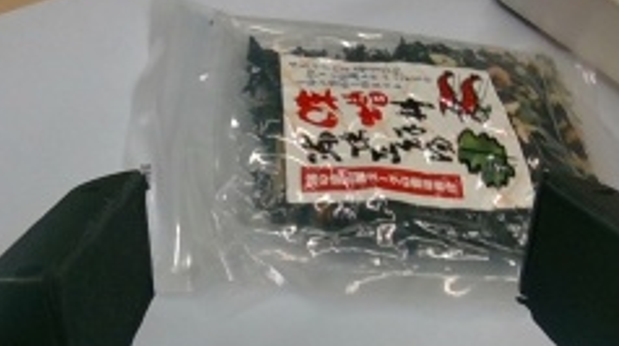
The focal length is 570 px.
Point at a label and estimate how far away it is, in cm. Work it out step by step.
Position in the image: (399, 133)
Edge pixels: (284, 128), (515, 138)
Size in the image = sqrt((515 - 284)^2 + (138 - 128)^2) = 231 px
Physical size: about 11.8 cm
Depth = focal length * physical size / size in the image = 570 * 11.8 / 231 = 29.1 cm
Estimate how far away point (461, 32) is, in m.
0.388
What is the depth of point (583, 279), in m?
0.088
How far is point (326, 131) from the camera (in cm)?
27.6
